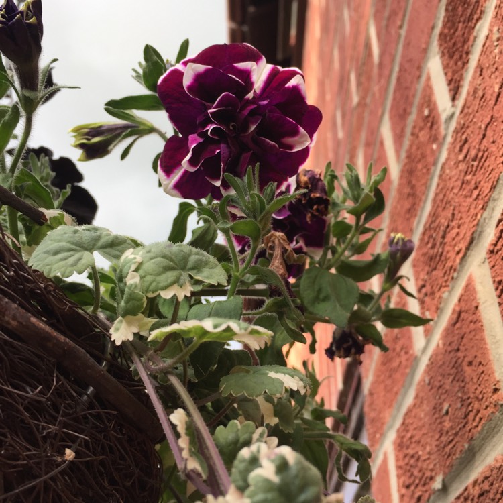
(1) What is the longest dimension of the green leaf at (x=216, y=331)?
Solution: It's 43mm long.
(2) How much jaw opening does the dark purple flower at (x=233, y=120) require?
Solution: I'd say 73mm.
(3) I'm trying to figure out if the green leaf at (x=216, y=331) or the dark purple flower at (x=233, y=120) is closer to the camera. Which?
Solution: The green leaf, I think.
